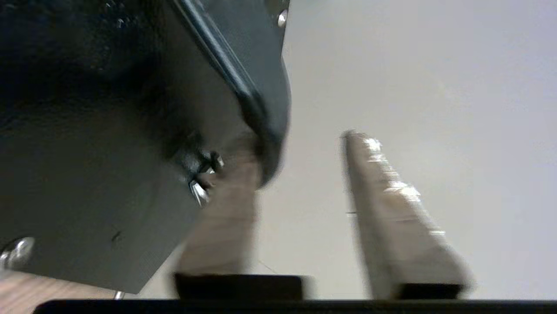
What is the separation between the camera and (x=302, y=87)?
390mm

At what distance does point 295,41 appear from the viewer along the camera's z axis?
37.8 cm
